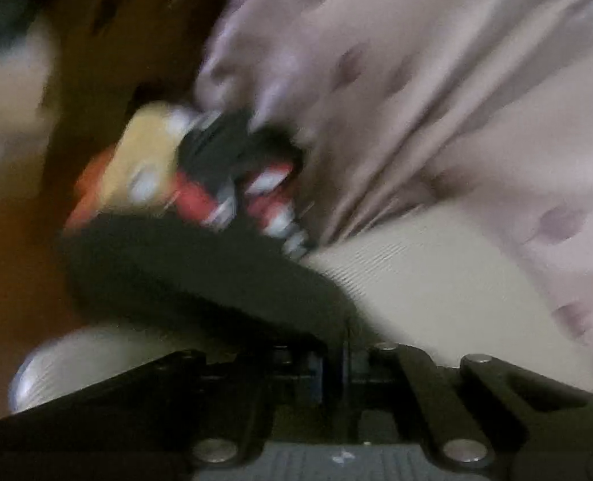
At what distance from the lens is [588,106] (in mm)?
433

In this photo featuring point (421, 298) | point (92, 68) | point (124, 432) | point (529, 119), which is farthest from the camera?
point (92, 68)

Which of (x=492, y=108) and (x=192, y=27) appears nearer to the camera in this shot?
(x=492, y=108)

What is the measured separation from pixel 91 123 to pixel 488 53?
0.685 meters

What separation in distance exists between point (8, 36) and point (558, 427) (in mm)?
827

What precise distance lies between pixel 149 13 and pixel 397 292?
596mm

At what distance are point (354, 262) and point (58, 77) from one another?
593mm

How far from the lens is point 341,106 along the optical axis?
2.253 feet

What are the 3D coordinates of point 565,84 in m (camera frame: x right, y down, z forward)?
(0.336, -0.198, 0.437)

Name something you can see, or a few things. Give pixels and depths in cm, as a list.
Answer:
- cream mattress [450,279]: 44.4 cm

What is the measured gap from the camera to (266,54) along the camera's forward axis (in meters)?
0.723

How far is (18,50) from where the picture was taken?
1.855ft

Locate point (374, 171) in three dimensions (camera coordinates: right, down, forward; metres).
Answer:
(0.112, -0.100, 0.603)

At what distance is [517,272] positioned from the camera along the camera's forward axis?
1.845ft

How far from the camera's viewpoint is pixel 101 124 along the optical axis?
2.440 feet

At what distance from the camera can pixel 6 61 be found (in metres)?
0.539

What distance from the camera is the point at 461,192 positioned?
0.577 m

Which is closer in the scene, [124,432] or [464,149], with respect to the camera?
[124,432]
